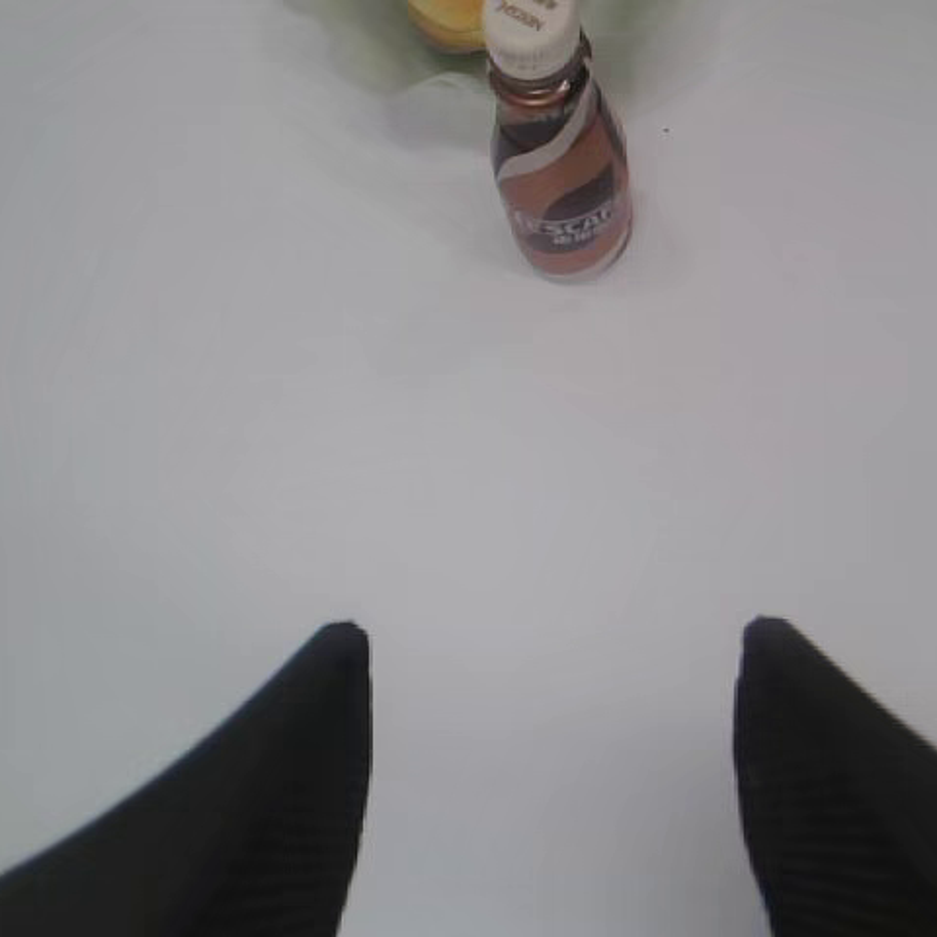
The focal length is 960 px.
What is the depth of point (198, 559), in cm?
46.4
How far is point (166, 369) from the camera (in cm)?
48.9
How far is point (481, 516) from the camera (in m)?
0.45
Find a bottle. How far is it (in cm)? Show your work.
Location: (561, 161)
Edge pixels: (493, 143), (621, 132)
Span in the image = sqrt((621 - 493)^2 + (143 - 132)^2) = 128 px
Physical span ≈ 5.2 cm
Distance from the camera = focal length * physical span / span in the image = 960 * 5.2 / 128 = 39.0 cm
